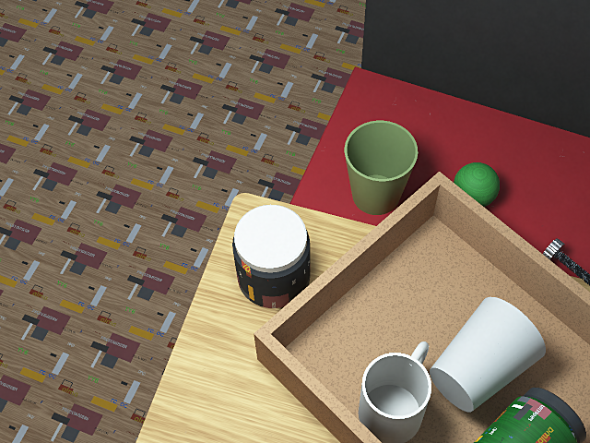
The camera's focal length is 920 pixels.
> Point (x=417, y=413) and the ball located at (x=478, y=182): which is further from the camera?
The ball located at (x=478, y=182)
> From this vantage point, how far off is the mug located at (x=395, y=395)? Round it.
About 103 cm
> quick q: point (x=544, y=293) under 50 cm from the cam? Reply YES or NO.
NO
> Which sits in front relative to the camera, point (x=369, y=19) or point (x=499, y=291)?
Point (x=499, y=291)
